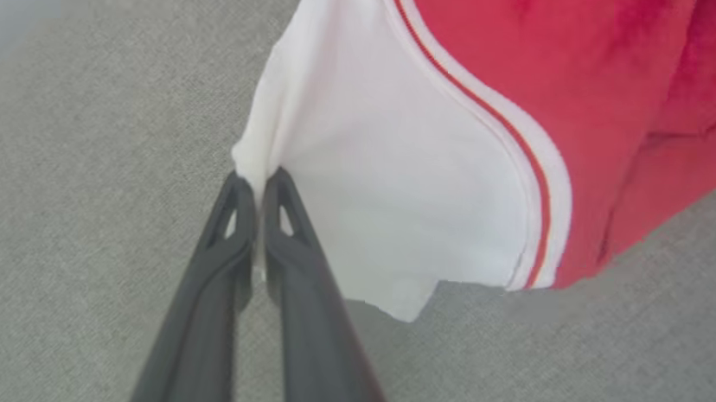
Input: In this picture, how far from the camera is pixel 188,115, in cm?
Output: 21.5 centimeters
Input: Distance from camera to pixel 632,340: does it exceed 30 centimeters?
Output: No
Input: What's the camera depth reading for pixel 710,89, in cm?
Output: 18.5 centimeters
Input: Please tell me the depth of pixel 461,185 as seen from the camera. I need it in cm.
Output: 16.6 centimeters
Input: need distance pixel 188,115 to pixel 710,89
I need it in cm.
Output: 23.3 centimeters
